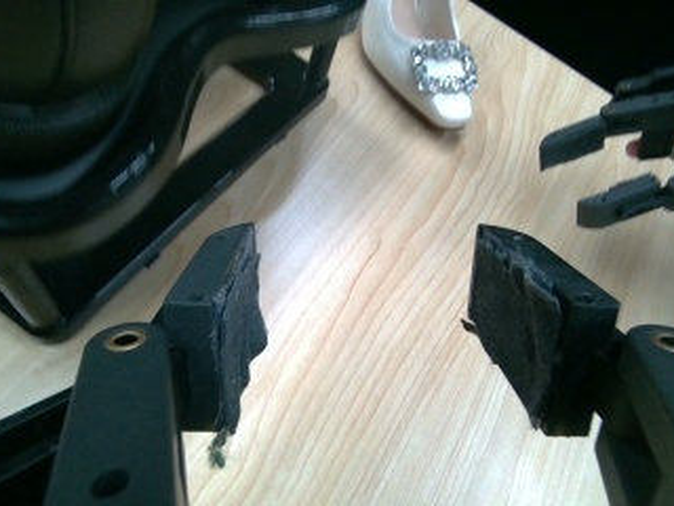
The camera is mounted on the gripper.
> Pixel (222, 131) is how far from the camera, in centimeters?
30.3cm
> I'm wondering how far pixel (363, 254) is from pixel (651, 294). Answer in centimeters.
23.8cm
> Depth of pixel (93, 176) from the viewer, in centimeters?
15.7cm
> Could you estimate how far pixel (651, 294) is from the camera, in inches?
14.3in
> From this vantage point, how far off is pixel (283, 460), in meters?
0.230m
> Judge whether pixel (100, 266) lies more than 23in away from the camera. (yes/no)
No
